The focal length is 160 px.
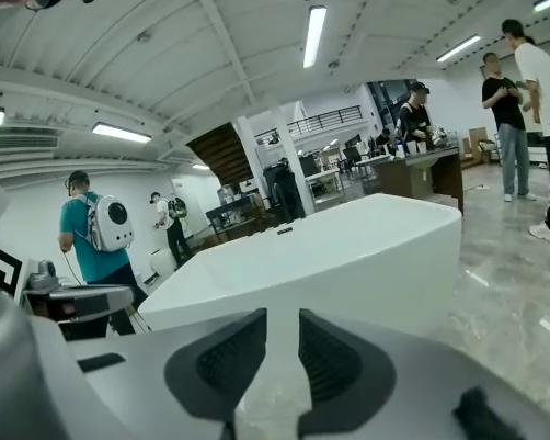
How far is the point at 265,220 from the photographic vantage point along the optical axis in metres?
3.727

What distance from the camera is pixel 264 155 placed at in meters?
5.304

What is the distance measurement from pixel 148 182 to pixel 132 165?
81.2cm

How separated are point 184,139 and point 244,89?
1.860m

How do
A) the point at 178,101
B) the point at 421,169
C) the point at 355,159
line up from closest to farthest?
the point at 421,169, the point at 178,101, the point at 355,159

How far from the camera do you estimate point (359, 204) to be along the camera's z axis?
3.339ft

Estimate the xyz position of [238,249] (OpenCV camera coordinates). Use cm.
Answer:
(-22.9, 18.3, 100.8)

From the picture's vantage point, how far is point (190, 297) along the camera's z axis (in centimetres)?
57.8

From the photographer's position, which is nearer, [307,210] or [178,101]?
[178,101]

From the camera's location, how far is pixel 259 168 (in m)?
4.306

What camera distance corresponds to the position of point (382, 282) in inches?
18.10

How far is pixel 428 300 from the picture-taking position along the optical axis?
1.544 feet

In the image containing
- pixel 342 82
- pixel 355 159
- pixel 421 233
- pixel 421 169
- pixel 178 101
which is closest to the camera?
pixel 421 233

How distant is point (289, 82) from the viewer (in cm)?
303.7

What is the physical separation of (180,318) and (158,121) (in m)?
3.388

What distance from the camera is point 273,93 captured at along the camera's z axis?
323.0 centimetres

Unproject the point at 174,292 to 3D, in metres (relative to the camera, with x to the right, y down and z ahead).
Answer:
(-0.474, 0.335, 0.674)

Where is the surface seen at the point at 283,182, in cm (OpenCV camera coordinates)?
(17.0, -78.0, 342.7)

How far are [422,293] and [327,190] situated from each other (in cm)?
382.5

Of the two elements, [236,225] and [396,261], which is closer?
[396,261]

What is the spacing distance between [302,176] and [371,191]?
1.603m

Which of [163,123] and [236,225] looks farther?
[236,225]

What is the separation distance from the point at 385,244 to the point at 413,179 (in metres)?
1.302
